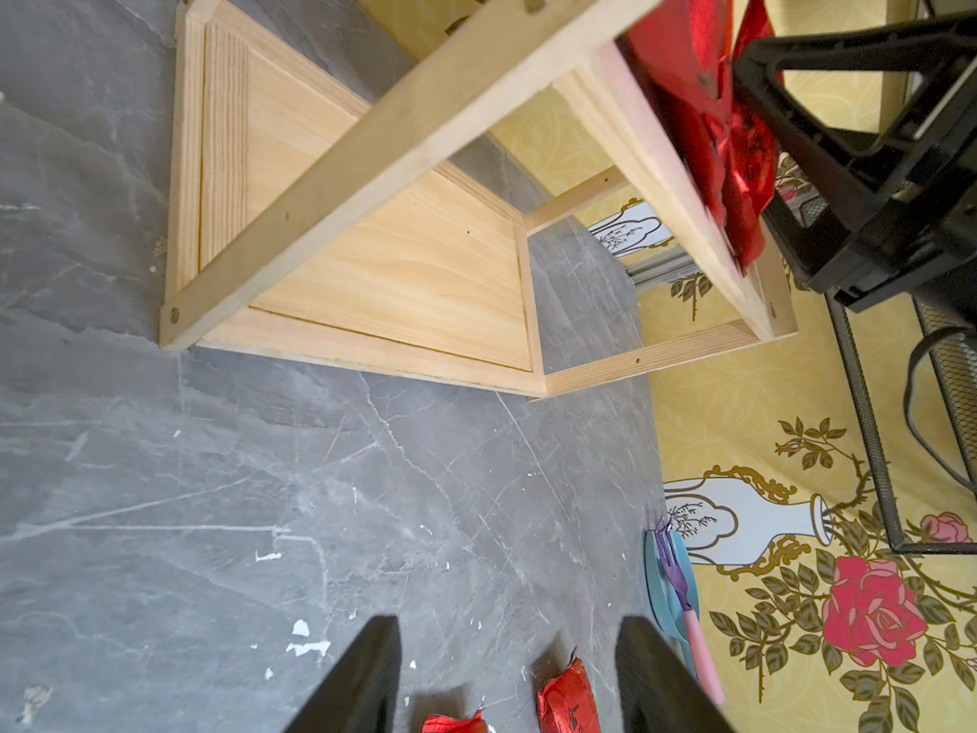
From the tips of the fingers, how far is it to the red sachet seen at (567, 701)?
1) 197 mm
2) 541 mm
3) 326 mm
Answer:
3)
